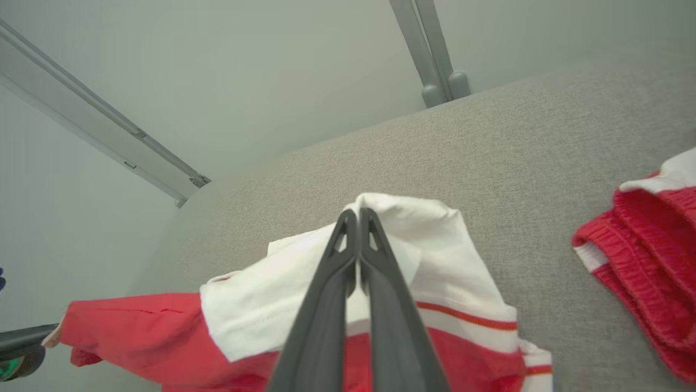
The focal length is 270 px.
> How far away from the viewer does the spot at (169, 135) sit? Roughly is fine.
89 centimetres
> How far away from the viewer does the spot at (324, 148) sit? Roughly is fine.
43 centimetres
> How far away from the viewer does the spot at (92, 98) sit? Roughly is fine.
80 centimetres
